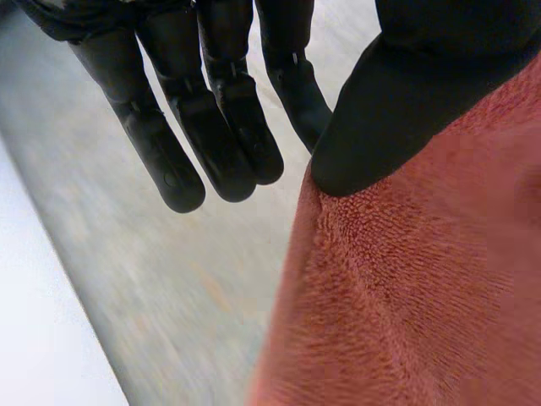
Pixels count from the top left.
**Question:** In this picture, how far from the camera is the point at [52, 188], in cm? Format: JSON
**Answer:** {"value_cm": 78.2}

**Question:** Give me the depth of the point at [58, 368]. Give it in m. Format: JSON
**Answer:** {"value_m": 0.527}

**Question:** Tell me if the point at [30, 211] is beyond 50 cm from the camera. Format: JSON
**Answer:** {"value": true}

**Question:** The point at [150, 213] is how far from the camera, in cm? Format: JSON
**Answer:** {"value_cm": 67.9}

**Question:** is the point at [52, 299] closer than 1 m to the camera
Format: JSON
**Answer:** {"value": true}

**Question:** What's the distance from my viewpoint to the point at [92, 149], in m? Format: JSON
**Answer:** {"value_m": 0.791}

